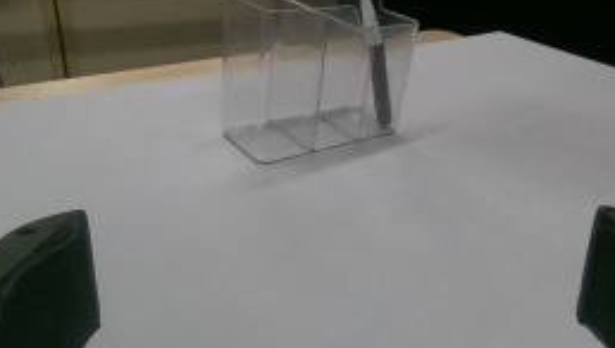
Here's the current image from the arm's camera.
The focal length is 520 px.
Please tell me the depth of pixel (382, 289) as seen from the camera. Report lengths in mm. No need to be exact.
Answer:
250
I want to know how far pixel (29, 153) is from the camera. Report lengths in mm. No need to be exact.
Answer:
329
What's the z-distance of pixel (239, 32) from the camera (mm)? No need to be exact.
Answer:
325
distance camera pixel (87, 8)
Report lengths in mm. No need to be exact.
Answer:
1421
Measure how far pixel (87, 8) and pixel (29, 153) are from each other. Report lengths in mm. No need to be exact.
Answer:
1255
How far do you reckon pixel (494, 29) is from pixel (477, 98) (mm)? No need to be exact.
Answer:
932
